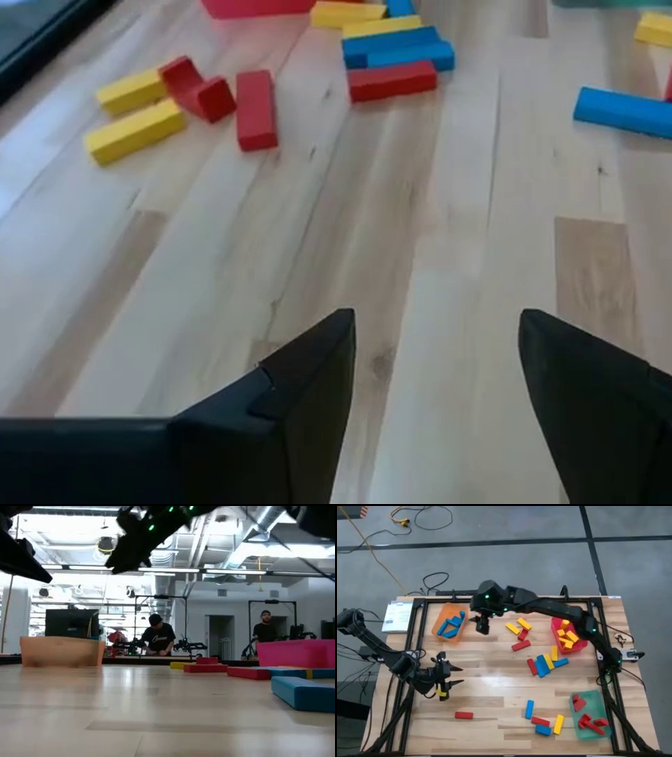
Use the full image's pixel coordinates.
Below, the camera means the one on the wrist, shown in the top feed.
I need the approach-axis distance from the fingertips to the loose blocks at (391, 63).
33.2 centimetres
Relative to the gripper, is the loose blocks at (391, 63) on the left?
yes
